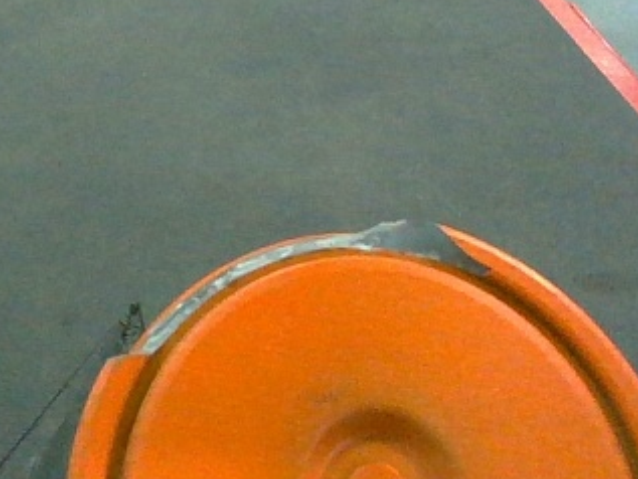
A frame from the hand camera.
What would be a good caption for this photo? A round orange object with a grey strip along its rim, against a dark grey surface.
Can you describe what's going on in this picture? A round orange object with a raised rim fills much of the lower part of the view, and a greyish strip runs along part of its upper edge. Behind it is a plain dark grey surface, with a reddish stripe crossing the upper right corner. A thin dark line and a small dark tangled shape can be seen at the lower left.
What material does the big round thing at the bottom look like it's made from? It looks like smooth molded plastic, though it could be painted metal.
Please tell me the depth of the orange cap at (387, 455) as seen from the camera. The orange cap at (387, 455) sits about 67 mm away.
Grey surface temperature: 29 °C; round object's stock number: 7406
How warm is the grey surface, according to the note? 29 °C
